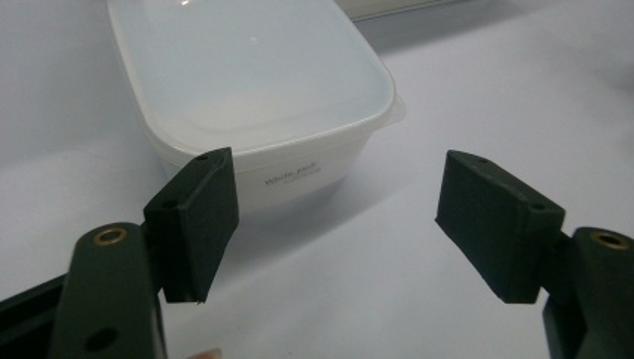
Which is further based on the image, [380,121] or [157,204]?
[380,121]

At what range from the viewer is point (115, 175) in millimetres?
168

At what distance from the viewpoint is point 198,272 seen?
0.250 ft

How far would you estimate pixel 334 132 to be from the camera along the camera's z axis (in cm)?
13.4

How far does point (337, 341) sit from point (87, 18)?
0.856 ft

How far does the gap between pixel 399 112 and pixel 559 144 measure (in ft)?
0.453

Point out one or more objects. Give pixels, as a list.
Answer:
- container [256,90]

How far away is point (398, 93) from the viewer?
248mm

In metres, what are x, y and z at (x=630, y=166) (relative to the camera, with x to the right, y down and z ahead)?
(0.255, -0.011, 0.263)

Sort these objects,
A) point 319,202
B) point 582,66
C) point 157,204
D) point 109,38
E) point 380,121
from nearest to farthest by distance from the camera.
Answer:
point 157,204, point 380,121, point 319,202, point 109,38, point 582,66

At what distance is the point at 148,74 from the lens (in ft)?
0.442

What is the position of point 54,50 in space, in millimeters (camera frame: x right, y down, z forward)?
(-165, -82, 202)

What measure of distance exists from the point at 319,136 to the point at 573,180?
21.8cm

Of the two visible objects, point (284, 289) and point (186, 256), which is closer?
point (186, 256)

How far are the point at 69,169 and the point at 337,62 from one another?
0.146m

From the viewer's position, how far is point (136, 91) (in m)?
0.125

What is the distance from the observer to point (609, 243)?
2.71 inches

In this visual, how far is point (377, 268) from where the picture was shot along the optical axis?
0.171 metres
